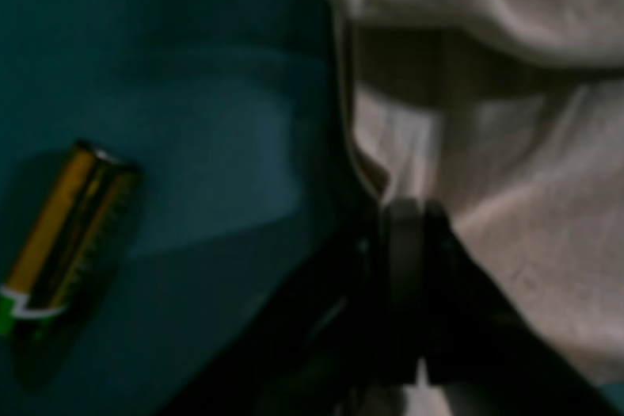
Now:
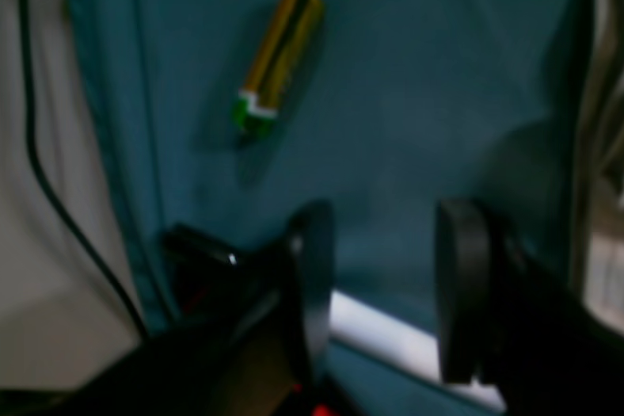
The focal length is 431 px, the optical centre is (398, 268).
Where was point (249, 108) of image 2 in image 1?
[16, 312]
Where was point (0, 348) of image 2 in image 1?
out of view
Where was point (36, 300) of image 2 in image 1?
out of view
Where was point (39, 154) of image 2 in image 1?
out of view
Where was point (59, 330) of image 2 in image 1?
out of view
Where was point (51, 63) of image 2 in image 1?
out of view
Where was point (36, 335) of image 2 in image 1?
out of view
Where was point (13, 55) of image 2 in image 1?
out of view
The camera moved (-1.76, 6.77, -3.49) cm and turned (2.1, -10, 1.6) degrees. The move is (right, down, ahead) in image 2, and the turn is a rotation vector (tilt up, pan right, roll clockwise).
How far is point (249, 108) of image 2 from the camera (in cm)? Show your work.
Match in image 1: (16, 312)
Lens distortion: small
With the camera's turn undone = (16, 312) rotated by (-2.1, 10, -1.6) degrees = (133, 330)
Parallax in y = 330 − 108 = 222 px
Pixels from centre = 330 − 268 = 62 px
Depth = (focal length × move down − pixels from centre × move ahead) ÷ parallax = (431 × 6.77 − 62 × (-3.49)) ÷ 222 = (2917.87 − (-216.38)) ÷ 222 = 3134.25 ÷ 222 = 14.1 cm
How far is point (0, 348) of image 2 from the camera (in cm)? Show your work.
Match in image 1: out of view, so can't triangulate
Depth by eye ≈ 19.2 cm
